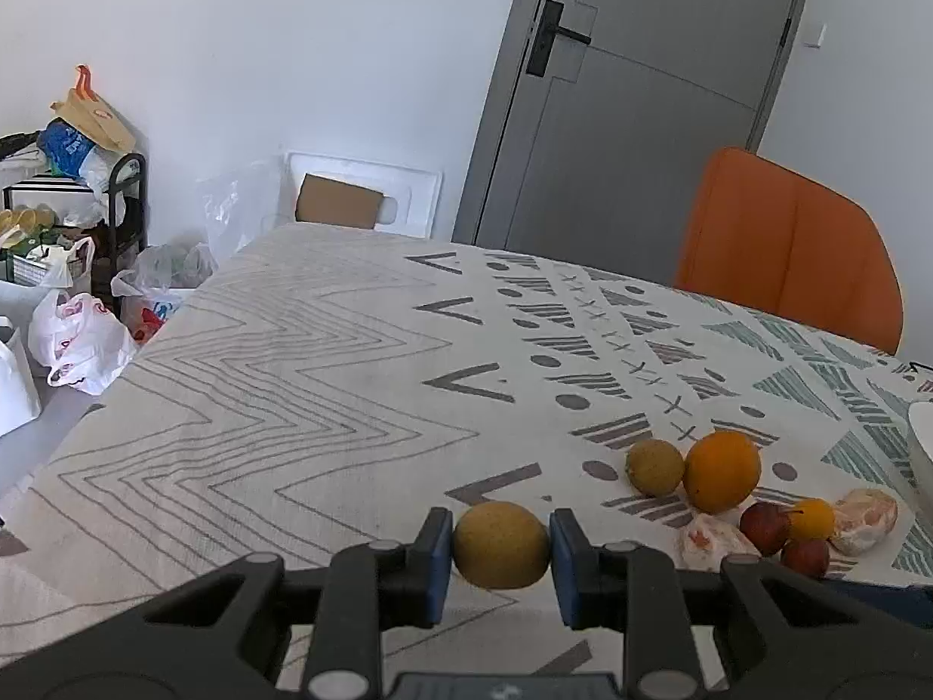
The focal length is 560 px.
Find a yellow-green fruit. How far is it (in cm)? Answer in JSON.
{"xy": [503, 550], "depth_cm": 12.8}
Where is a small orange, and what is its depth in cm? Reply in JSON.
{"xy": [725, 462], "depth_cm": 23.5}
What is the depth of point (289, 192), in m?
1.426
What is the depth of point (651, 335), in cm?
39.9
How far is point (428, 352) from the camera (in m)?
0.304
